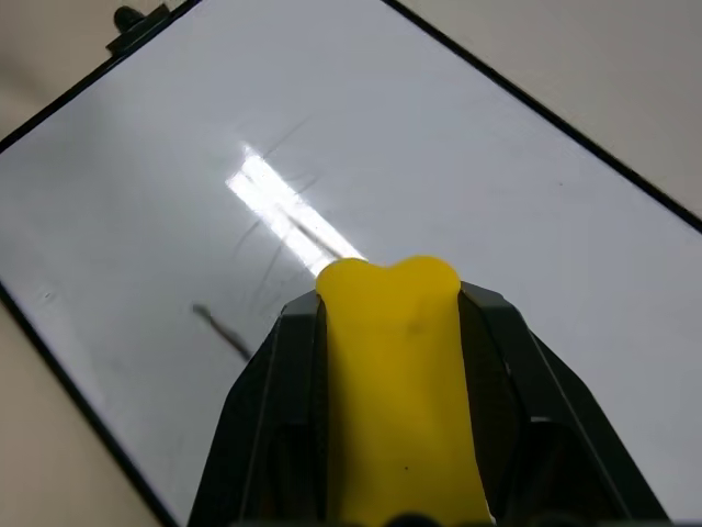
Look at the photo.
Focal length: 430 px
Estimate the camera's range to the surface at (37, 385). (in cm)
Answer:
about 14.8 cm
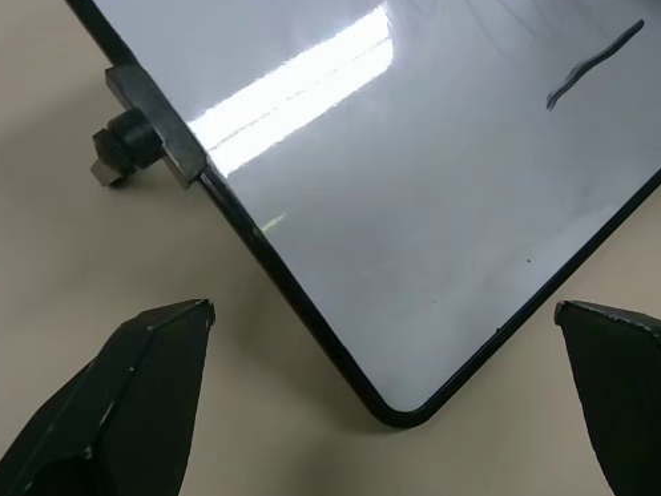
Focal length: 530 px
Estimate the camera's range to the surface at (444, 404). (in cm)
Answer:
about 15.1 cm
